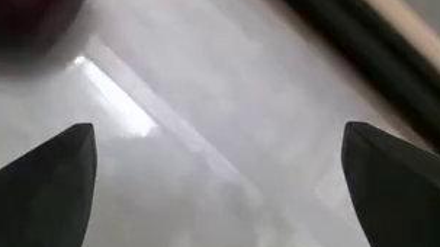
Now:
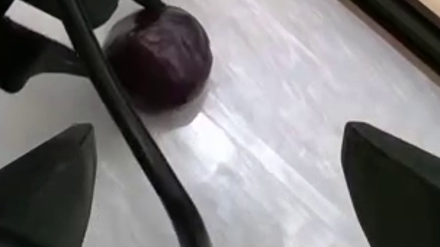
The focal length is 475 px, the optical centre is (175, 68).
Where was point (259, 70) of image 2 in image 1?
[177, 121]
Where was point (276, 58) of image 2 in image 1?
[203, 103]
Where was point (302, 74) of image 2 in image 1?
[240, 127]
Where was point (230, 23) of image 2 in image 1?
[135, 47]
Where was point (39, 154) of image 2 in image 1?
on the gripper
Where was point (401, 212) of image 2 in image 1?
on the gripper
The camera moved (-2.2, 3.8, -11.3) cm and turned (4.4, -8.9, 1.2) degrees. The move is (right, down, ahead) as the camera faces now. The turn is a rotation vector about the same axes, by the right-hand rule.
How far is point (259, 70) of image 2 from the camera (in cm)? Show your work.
Same point in image 1: (177, 121)
Lens distortion: small
Corrected for the turn = (177, 121) rotated by (-4.4, 8.9, -1.2) degrees = (253, 159)
Disparity in y = 159 - 70 = 89 px
Pixels from centre = 159 - 68 = 91 px
Depth = (focal length · move down - pixels from centre · move ahead) / disparity = (475 · 3.8 - 91 · (-11.3)) / 89 = (1805 - (-1028.3)) / 89 = 2833.3 / 89 = 31.8 cm
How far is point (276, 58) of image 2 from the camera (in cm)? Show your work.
Same point in image 1: (203, 103)
Lens distortion: small
Corrected for the turn = (203, 103) rotated by (-4.4, 8.9, -1.2) degrees = (280, 140)
Disparity in y = 140 - 58 = 82 px
Pixels from centre = 140 - 68 = 72 px
Depth = (focal length · move down - pixels from centre · move ahead) / disparity = (475 · 3.8 - 72 · (-11.3)) / 82 = (1805 - (-813.6)) / 82 = 2618.6 / 82 = 31.9 cm
